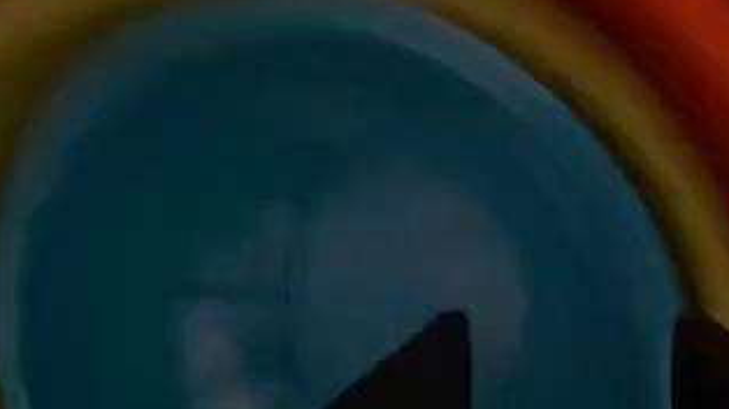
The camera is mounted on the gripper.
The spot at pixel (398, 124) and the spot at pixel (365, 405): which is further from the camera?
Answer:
the spot at pixel (398, 124)
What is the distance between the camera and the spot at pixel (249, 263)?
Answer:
18.5 cm
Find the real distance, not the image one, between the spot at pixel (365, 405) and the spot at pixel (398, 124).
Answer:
9.8 cm
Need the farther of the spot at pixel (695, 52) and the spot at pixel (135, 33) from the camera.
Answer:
the spot at pixel (135, 33)
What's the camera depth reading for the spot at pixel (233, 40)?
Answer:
15.1 cm
